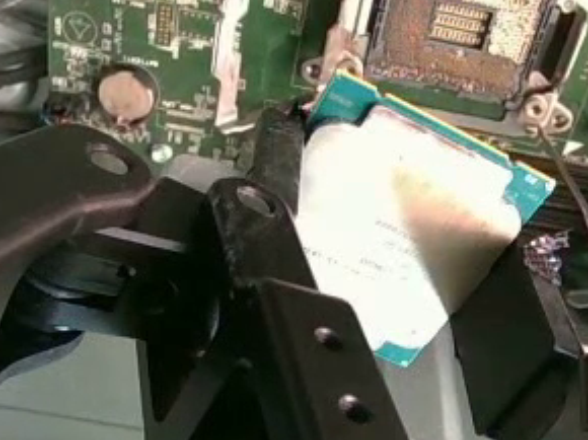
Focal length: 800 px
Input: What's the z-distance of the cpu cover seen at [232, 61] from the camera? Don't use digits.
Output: Thirty centimetres
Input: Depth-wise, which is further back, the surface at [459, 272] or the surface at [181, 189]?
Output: The surface at [459, 272]
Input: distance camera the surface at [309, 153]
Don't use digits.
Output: Fourteen centimetres
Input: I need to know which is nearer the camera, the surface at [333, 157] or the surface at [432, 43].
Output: The surface at [333, 157]
